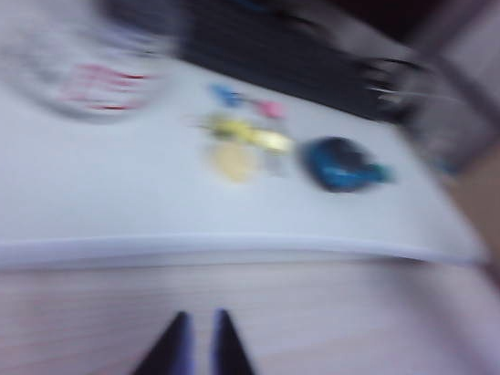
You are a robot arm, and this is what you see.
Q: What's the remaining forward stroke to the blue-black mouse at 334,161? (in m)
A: 0.257
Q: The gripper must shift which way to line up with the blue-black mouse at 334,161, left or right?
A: right
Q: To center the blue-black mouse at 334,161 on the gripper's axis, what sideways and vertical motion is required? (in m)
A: right by 0.086; down by 0.102
